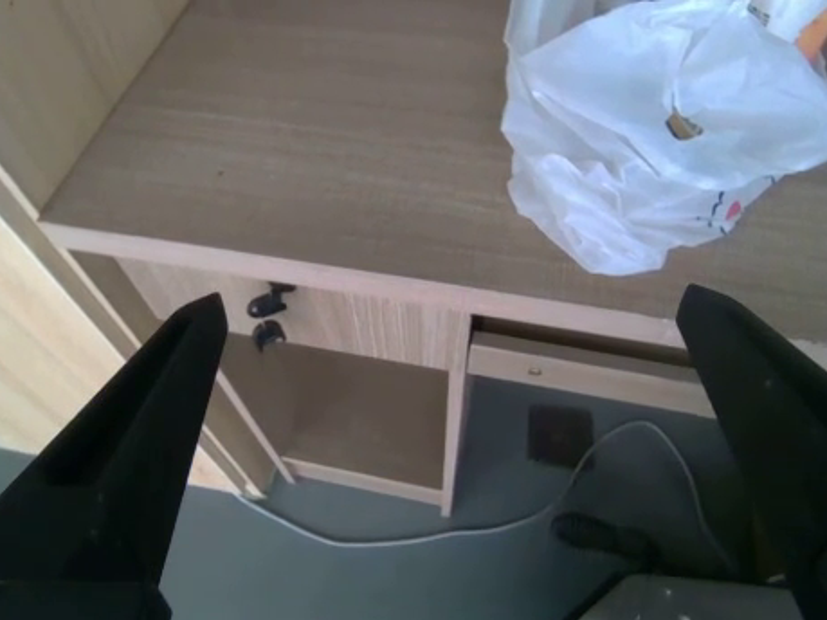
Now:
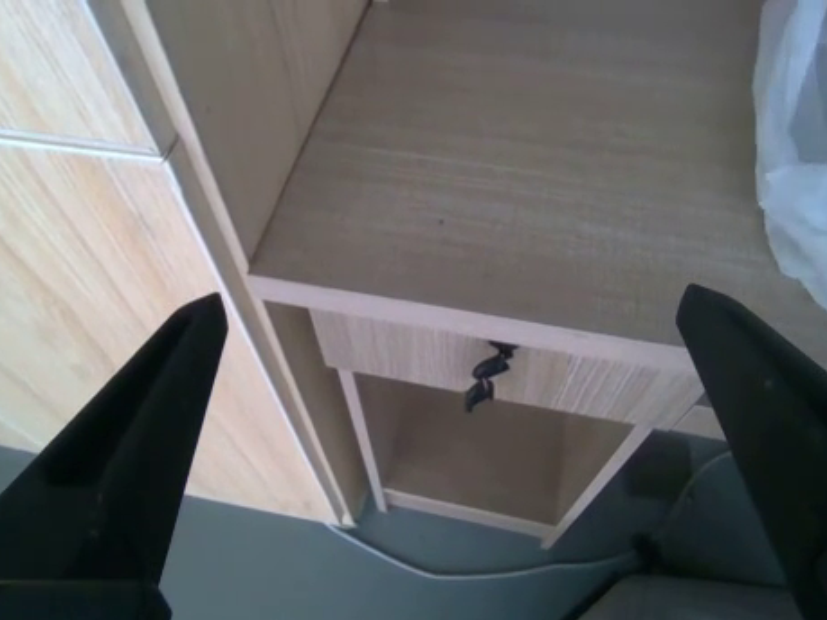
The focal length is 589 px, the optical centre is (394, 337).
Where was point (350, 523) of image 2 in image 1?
[257, 494]
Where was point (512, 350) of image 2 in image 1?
[289, 290]
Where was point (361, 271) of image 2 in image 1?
[138, 216]
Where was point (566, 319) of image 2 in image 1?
[312, 254]
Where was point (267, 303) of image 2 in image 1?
[73, 252]
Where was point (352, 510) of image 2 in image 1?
[257, 481]
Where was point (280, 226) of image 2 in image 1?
[76, 179]
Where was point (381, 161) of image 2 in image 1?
[180, 122]
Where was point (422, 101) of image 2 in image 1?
[232, 69]
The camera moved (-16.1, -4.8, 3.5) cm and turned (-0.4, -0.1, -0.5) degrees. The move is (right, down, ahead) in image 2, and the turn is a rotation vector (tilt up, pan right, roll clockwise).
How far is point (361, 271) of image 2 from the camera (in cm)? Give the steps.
In image 1: (138, 216)
Lens distortion: small
Corrected for the turn = (138, 216) rotated by (0.4, 0.1, 0.5) degrees = (140, 210)
Parallax in x = 140 - 361 = -221 px
Pixels from centre = 140 - 394 = -254 px
Depth = (focal length * move right - pixels from centre * move ahead) / parallax = (589 * (-16.1) - (-254) * 3.5) / (-221) = (-9482.9 - (-889)) / (-221) = -8593.9 / (-221) = 38.9 cm
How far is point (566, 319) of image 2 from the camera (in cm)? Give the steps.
In image 1: (312, 254)
Lens distortion: small
Corrected for the turn = (312, 254) rotated by (0.4, 0.1, 0.5) degrees = (314, 249)
Parallax in x = 314 - 566 = -252 px
Pixels from centre = 314 - 394 = -80 px
Depth = (focal length * move right - pixels from centre * move ahead) / parallax = (589 * (-16.1) - (-80) * 3.5) / (-252) = (-9482.9 - (-280)) / (-252) = -9202.9 / (-252) = 36.5 cm
